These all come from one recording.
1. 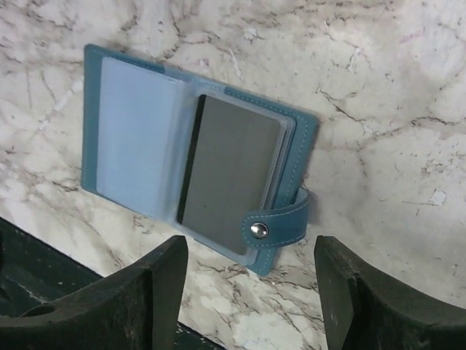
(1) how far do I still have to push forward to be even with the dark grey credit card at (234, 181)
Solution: around 5.9 cm
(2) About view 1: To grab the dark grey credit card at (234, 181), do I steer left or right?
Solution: left
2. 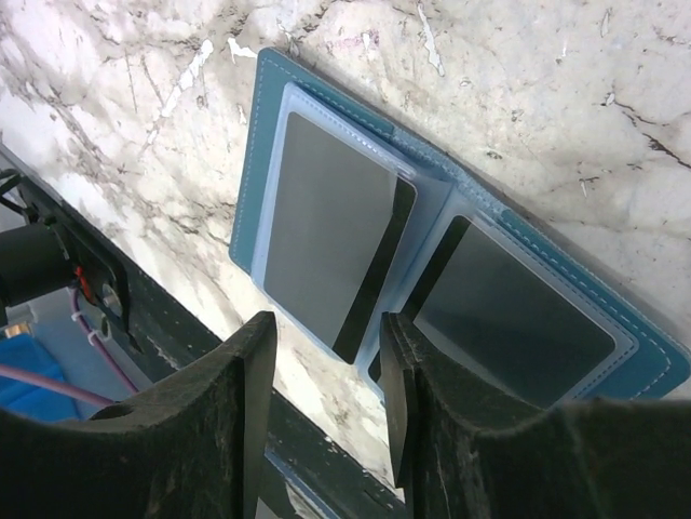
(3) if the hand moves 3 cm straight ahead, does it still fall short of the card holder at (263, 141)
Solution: yes
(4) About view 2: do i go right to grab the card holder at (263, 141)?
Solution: no
